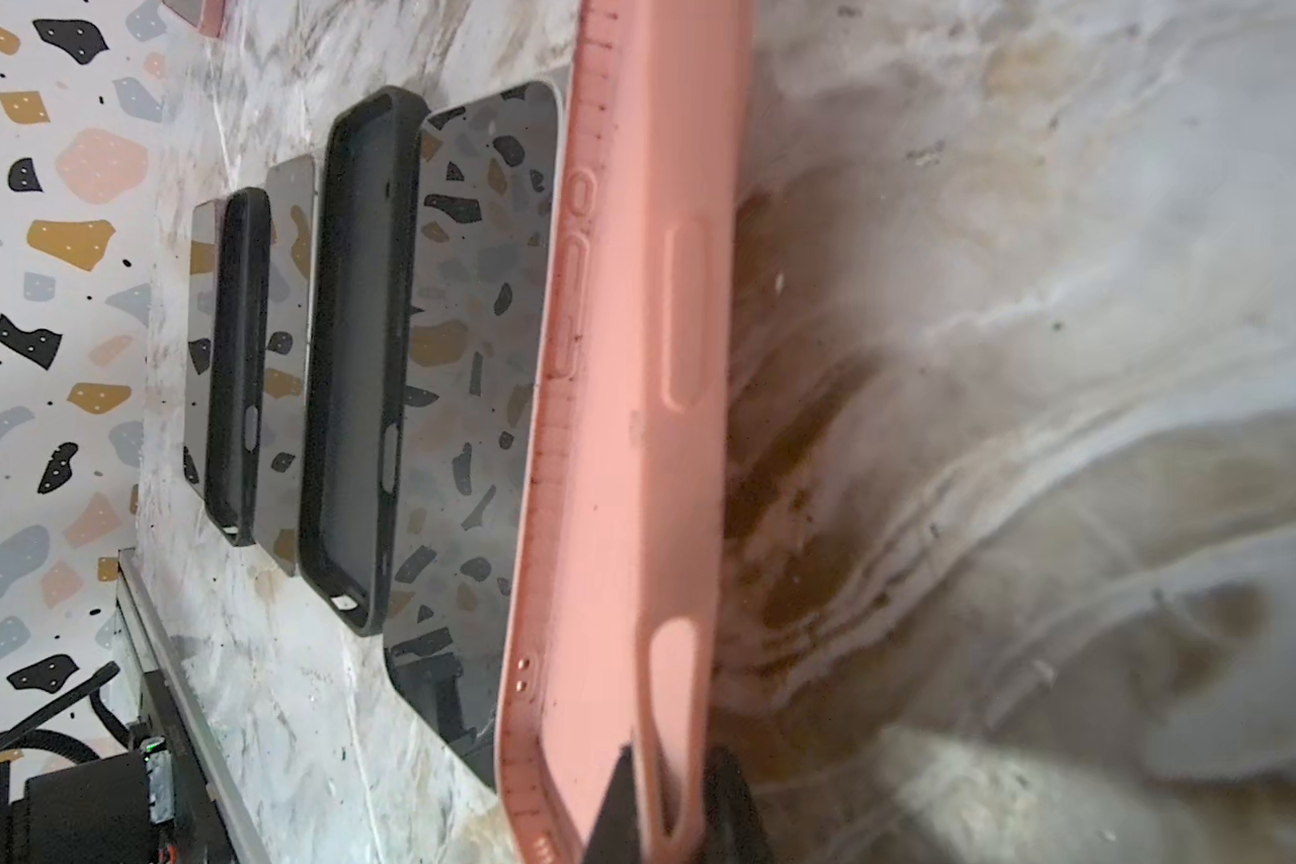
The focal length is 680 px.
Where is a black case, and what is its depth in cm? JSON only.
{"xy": [370, 195], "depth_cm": 21.8}
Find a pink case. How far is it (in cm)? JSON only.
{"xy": [673, 150], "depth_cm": 6.9}
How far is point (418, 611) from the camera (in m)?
0.177
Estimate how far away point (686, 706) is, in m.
0.073
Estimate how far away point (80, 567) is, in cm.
59.7
